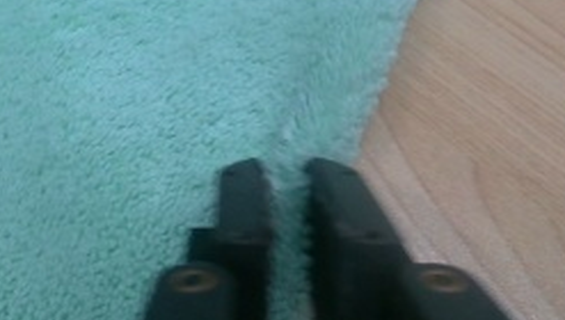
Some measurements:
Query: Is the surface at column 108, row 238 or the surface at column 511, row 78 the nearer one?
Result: The surface at column 108, row 238.
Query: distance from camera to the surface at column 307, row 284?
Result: 8.7 cm.
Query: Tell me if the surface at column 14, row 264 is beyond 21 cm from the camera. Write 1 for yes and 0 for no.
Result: 0
